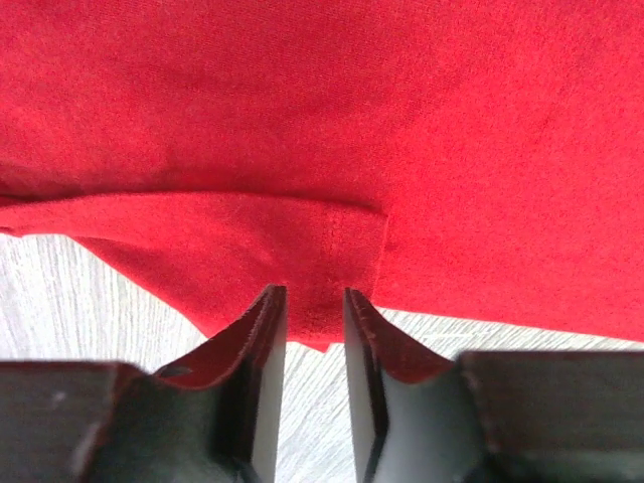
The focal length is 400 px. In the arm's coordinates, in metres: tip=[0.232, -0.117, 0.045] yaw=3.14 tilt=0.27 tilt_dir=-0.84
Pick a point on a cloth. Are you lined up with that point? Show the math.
Cloth: at (433, 156)
Going straight down, the gripper lands at: (323, 257)
Error right in the image ≈ 0.037 m
Error up in the image ≈ 0.045 m
Image right, in the arm's axes = (cos(yaw), sin(yaw)) = (cos(3.14), sin(3.14)) = (-1.000, 0.002)
Image up, in the arm's axes = (-sin(yaw), cos(yaw)) = (-0.002, -1.000)
Move = error right · image right + error up · image up = 0.037 · (-1.000, 0.002) + 0.045 · (-0.002, -1.000) = (-0.037, -0.045) m
New position = tip + move = (0.232, -0.117) + (-0.037, -0.045) = (0.195, -0.162) m
Distance to move = √((-0.037)² + (-0.045)²) = 0.058 m
Lined up (within 0.02 m)? 0.058 ≥ 0.02, so no
